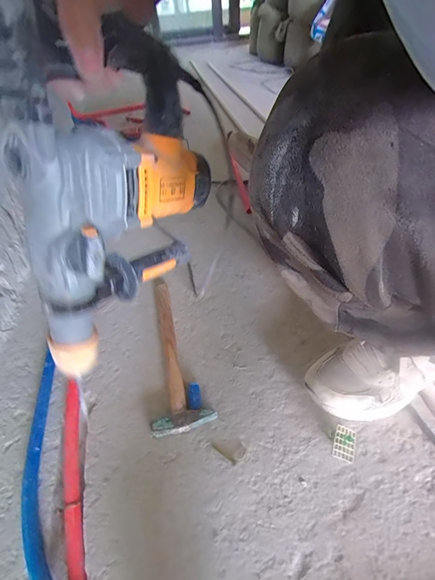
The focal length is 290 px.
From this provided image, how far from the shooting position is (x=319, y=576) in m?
0.34

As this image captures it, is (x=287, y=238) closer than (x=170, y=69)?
Yes

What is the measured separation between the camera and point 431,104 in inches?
4.72

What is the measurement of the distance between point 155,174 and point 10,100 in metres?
0.14

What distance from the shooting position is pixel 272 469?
16.14 inches

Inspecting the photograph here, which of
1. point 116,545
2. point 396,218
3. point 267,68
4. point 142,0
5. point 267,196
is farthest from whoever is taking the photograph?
point 267,68

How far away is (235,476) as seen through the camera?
16.00 inches

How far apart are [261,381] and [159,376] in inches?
7.04

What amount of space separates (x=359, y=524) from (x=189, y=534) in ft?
0.70

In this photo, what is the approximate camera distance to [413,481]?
0.39 m

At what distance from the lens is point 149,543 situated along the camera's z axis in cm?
36.2

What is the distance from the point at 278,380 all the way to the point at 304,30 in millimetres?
2375

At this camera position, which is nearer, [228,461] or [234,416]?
[228,461]

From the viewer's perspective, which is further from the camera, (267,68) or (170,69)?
(267,68)

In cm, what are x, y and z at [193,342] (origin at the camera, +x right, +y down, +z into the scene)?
(-4.5, 10.2, 56.3)

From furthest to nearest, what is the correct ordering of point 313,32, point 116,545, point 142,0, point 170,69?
point 313,32, point 116,545, point 170,69, point 142,0

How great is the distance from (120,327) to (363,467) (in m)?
0.47

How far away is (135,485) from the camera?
40.7cm

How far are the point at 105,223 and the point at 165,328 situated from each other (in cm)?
30.1

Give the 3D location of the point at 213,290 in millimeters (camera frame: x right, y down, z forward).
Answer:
(-8, 2, 652)

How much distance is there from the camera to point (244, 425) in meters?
0.45

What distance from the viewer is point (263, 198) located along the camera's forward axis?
0.17 meters

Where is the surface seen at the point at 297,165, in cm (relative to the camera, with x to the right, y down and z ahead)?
(4.1, -6.3, 14.8)
